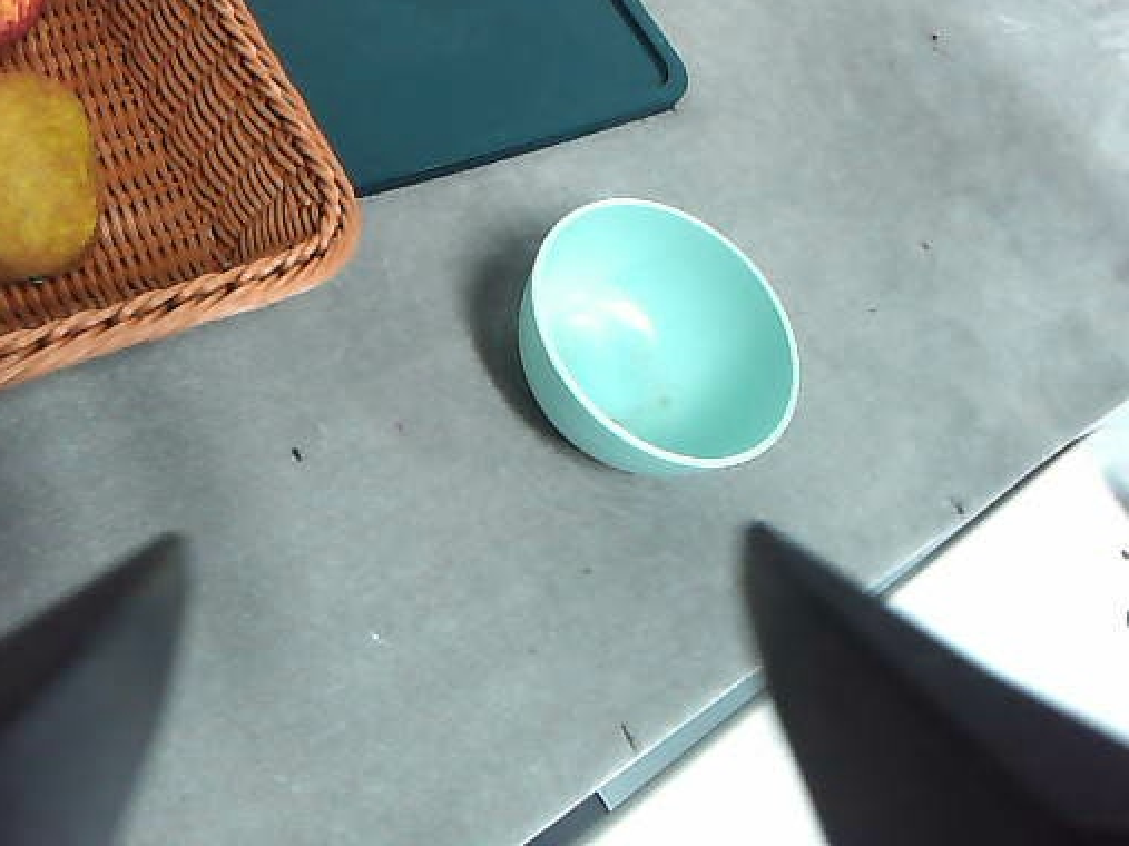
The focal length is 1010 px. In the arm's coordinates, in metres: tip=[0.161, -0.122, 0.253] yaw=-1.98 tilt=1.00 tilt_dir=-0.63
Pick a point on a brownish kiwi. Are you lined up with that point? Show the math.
Brownish kiwi: pixel (12, 179)
Going straight down, the gripper lands at: (222, 836)
Offset right in the image ≈ -0.097 m
Offset up in the image ≈ 0.174 m
Image right, in the arm's axes = (cos(yaw), sin(yaw)) = (cos(-1.98), sin(-1.98)) = (-0.398, -0.917)
Image up, in the arm's axes = (-sin(yaw), cos(yaw)) = (0.917, -0.398)
Move = offset right · image right + offset up · image up = -0.097 · (-0.398, -0.917) + 0.174 · (0.917, -0.398) = (0.198, 0.020) m
Target = tip + move = (0.161, -0.122) + (0.198, 0.020) = (0.359, -0.102) m
Distance to move = √(0.198² + 0.020²) = 0.199 m
Lined up (within 0.02 m)? 0.199 ≥ 0.02, so no
